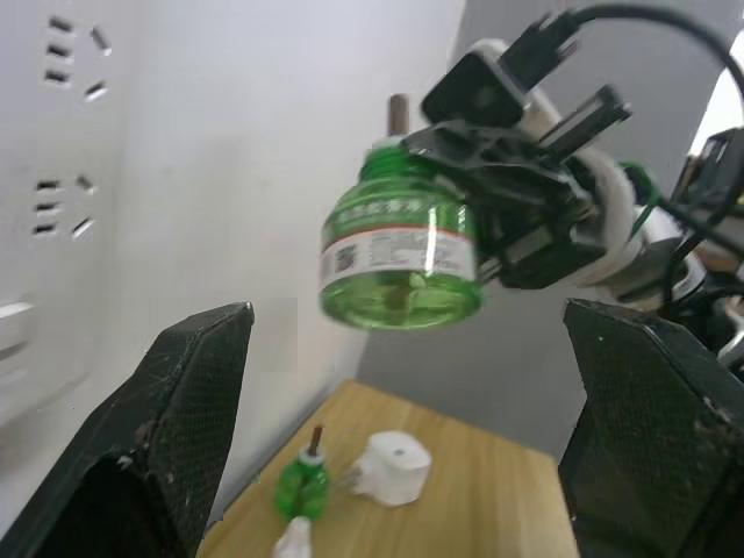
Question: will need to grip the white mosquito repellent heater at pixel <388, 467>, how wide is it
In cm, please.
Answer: 5.6 cm

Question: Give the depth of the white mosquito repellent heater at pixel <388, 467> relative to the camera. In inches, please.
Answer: 14.2 in

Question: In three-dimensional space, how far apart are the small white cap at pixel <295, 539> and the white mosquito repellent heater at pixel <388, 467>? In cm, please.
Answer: 11.2 cm

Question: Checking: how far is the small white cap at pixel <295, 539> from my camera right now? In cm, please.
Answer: 26.4 cm

